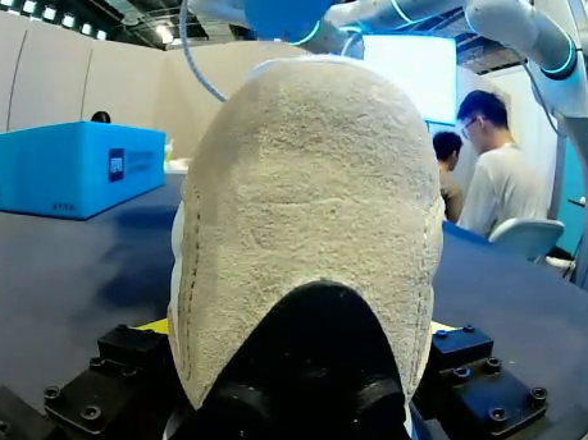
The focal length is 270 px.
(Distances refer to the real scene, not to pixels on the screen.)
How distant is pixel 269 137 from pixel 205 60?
2.685m

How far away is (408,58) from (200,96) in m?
1.829

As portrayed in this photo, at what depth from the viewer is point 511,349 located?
122mm

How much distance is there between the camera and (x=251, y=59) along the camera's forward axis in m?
2.096

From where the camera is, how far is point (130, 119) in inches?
83.62

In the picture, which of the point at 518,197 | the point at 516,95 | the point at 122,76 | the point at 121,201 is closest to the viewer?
the point at 121,201

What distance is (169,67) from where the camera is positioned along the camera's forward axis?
2193mm

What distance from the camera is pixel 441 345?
67mm

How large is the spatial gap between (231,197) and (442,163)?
6.124ft

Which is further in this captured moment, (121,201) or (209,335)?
(121,201)

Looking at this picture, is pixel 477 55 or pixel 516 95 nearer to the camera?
pixel 516 95

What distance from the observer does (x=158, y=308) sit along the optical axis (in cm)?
16.0

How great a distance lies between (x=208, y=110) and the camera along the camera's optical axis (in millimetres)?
2284

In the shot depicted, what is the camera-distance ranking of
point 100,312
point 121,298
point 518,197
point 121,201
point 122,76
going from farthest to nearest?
1. point 122,76
2. point 518,197
3. point 121,201
4. point 121,298
5. point 100,312

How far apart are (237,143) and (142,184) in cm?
54.9

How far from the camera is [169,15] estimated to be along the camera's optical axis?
3894mm

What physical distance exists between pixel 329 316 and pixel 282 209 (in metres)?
0.026

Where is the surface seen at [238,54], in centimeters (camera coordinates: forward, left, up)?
(209.4, 50.6, 149.9)

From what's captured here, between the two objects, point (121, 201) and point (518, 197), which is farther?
point (518, 197)

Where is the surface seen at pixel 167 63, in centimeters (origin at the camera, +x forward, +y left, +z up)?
(218.4, 128.9, 156.9)

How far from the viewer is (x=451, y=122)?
4.882ft

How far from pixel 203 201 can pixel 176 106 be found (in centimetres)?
273.5

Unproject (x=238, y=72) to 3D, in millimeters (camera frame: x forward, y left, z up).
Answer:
(2142, 500, 1323)
